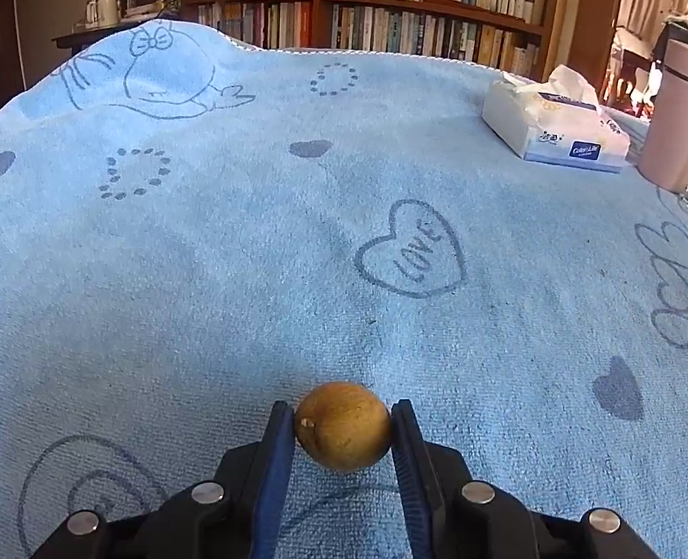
Prompt: Compute the depth of the blue towel near (208, 236) in camera coordinates.
Response: 21.3 centimetres

Prompt: Compute the depth of the round brown fruit near (342, 425) in camera coordinates.
Response: 10.7 centimetres

Prompt: Compute the depth of the surface at (436, 39) in camera coordinates.
Response: 120.9 centimetres

Prompt: Compute the depth of the surface at (123, 120) in camera coordinates.
Response: 27.2 centimetres

Prompt: Compute the depth of the surface at (104, 310) in camera coordinates.
Response: 16.8 centimetres

Prompt: Compute the depth of the surface at (303, 305) in camera coordinates.
Response: 18.3 centimetres

Prompt: Depth to the surface at (281, 191), please.
Response: 24.7 centimetres

Prompt: Estimate the distance between the camera and the surface at (110, 193).
Response: 22.8 centimetres

